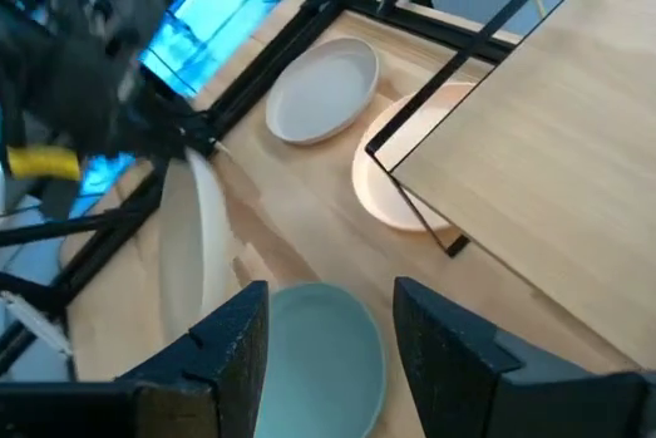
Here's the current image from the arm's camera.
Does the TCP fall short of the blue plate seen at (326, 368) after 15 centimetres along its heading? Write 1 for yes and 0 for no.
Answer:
1
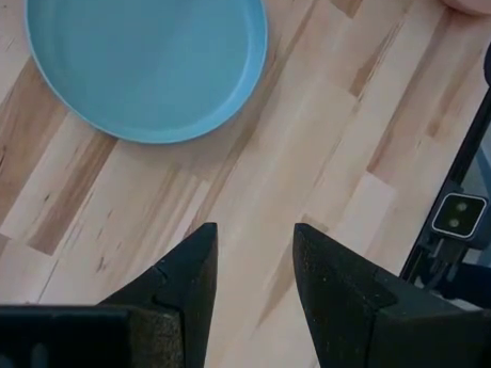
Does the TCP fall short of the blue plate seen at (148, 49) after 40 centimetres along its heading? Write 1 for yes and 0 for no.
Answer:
0
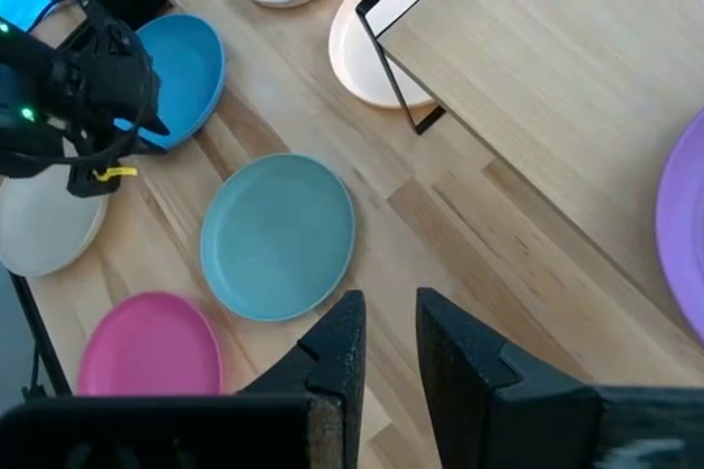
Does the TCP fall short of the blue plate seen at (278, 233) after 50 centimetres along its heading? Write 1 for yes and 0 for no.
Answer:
0
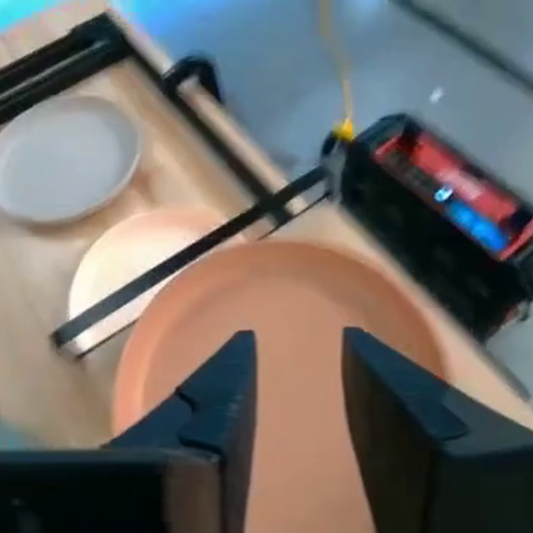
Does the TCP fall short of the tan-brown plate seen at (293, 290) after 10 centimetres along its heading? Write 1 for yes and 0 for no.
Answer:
1
